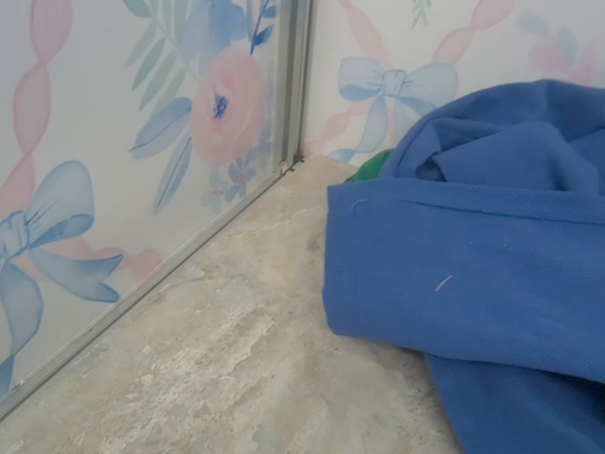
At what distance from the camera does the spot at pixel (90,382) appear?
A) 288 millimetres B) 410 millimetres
A
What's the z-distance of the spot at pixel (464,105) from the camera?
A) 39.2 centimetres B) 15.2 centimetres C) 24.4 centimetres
A
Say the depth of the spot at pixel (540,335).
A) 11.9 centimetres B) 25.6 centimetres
B
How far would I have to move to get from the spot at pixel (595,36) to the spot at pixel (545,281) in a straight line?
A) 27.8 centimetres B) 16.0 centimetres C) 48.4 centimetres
A
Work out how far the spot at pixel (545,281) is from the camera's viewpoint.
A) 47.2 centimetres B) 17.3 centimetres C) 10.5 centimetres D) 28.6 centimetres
D
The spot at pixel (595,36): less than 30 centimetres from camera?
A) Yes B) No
B
